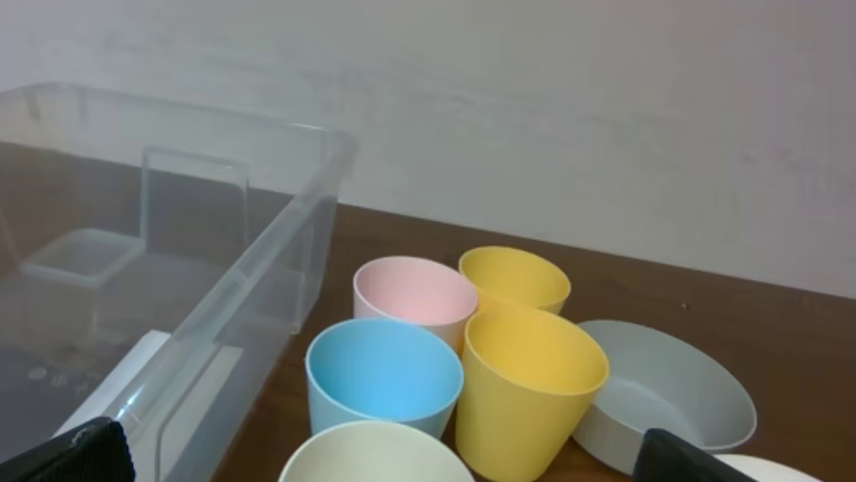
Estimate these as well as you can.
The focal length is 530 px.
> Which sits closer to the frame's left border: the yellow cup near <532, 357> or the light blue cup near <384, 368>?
the light blue cup
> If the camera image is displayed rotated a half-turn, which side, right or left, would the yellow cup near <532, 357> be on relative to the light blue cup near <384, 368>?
left
